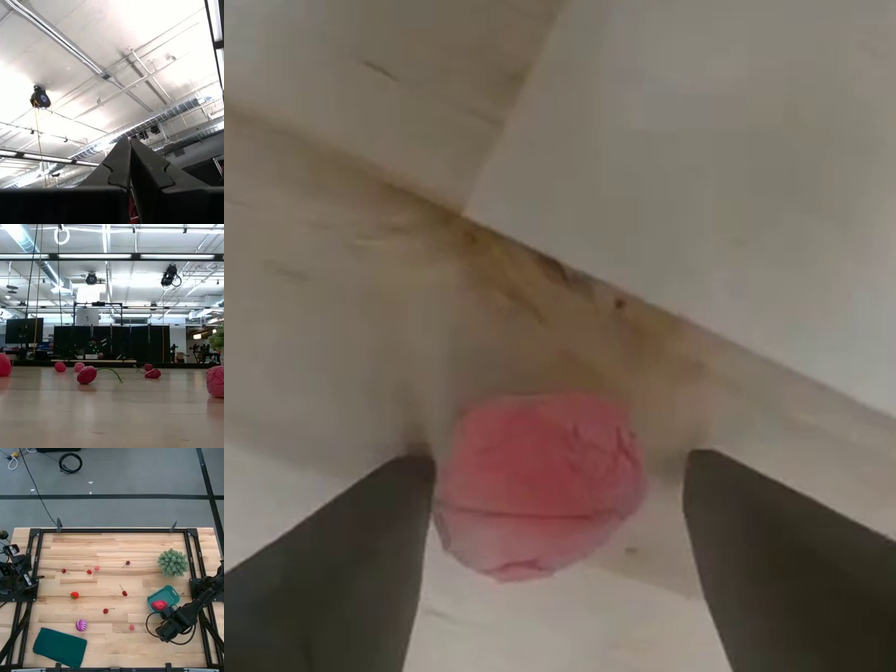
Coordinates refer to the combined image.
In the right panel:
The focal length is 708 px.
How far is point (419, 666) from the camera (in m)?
0.112
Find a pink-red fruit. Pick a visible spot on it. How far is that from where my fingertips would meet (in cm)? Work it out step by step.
Where the fingertips would meet: pixel (566, 470), depth ≈ 10.9 cm
Pink-red fruit: pixel (543, 496), depth ≈ 9.1 cm
Forward = object depth - fingertip depth = 9.1 - 10.9 = -1.8 cm
Right of the fingertips ≈ -0.5 cm
Down from the fingertips ≈ 0.0 cm
Total distance = √(forward² + right² + down²) = √((-1.8)² + (-0.5)² + 0.0²) = 1.9 cm
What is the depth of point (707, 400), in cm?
9.4
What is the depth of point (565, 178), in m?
0.080
